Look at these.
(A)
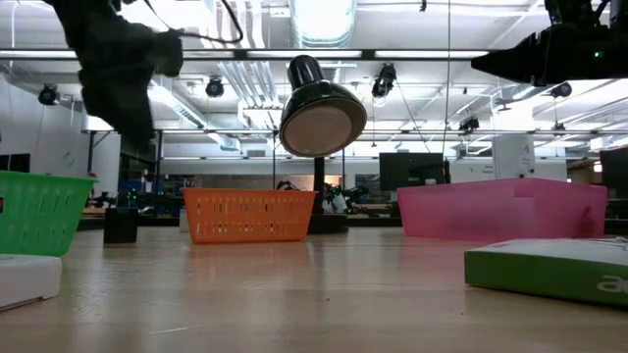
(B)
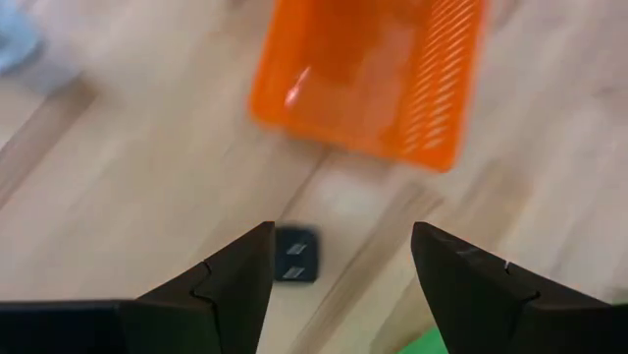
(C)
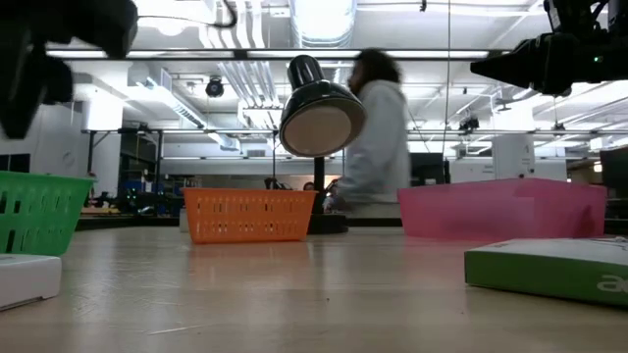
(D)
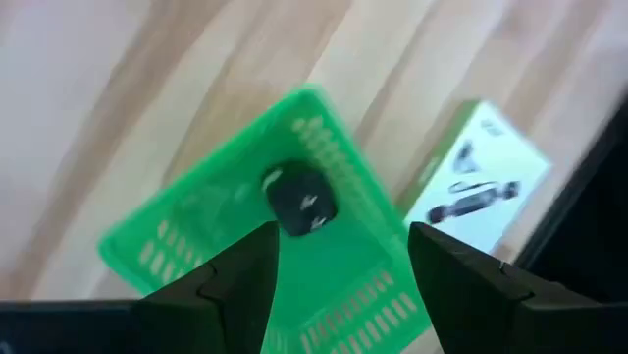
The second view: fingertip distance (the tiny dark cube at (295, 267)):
10.1 cm
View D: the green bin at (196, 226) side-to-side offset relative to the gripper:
left: 8.6 cm
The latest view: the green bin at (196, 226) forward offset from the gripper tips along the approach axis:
8.1 cm
